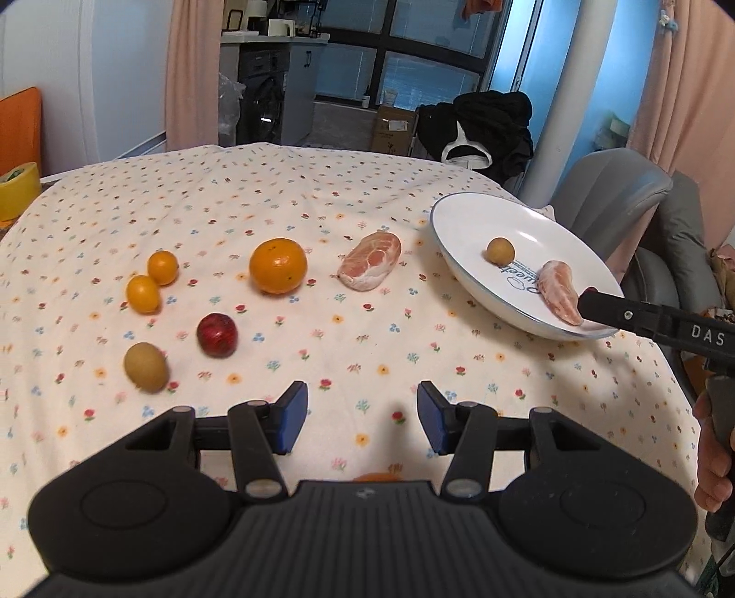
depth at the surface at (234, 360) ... 193 mm
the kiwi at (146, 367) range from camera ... 154 mm
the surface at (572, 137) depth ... 983 mm
